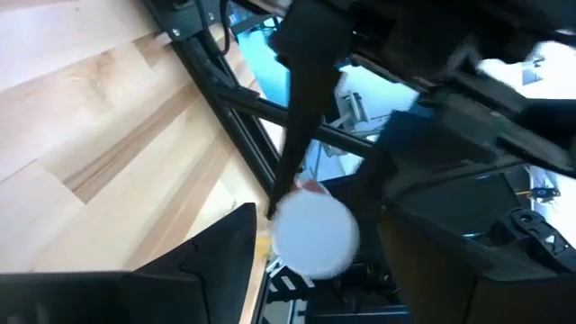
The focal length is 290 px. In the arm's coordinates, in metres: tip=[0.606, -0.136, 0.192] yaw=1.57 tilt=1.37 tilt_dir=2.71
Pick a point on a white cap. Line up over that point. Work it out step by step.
White cap: at (315, 228)
Spot straight below the gripper: (20, 290)
Offset right in the image ≈ -0.013 m (as if seen from straight overhead; perspective puts the point's pixel right of the landing spot)
Offset up in the image ≈ -0.013 m (as if seen from straight overhead; perspective puts the point's pixel above the landing spot)
Image right, in the arm's axes = (cos(yaw), sin(yaw)) = (cos(1.57), sin(1.57)) = (0.001, 1.000)
Image up, in the arm's axes = (-sin(yaw), cos(yaw)) = (-1.000, 0.001)
Move = offset right × image right + offset up × image up = -0.013 × (0.001, 1.000) + (-0.013) × (-1.000, 0.001) = (0.013, -0.013) m
Goal = tip + move = (0.606, -0.136) + (0.013, -0.013) = (0.619, -0.149) m
Distance to move = √(0.013² + (-0.013)²) = 0.018 m
Lined up before moving (within 0.02 m)? 0.018 < 0.02, so yes
